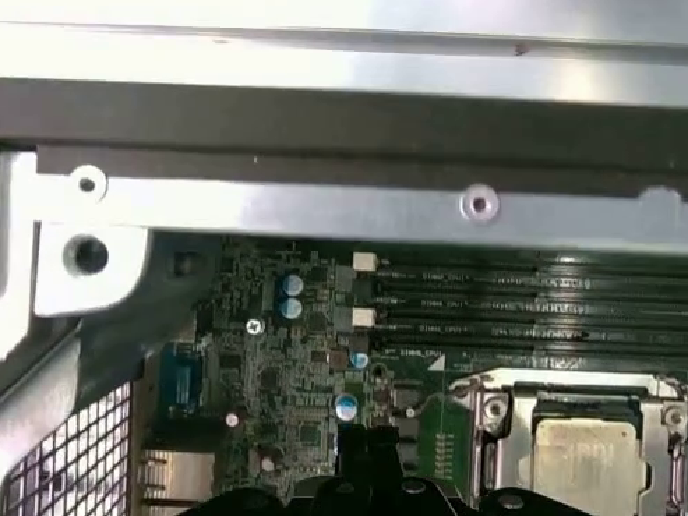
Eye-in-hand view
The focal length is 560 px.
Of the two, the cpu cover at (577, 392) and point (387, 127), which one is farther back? cpu cover at (577, 392)
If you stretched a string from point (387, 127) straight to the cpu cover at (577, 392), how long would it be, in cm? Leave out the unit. 18.6
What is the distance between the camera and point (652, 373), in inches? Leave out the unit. 8.7
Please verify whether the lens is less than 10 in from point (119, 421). Yes.
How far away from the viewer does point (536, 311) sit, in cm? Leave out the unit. 21.9
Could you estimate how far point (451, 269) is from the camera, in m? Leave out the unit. 0.218
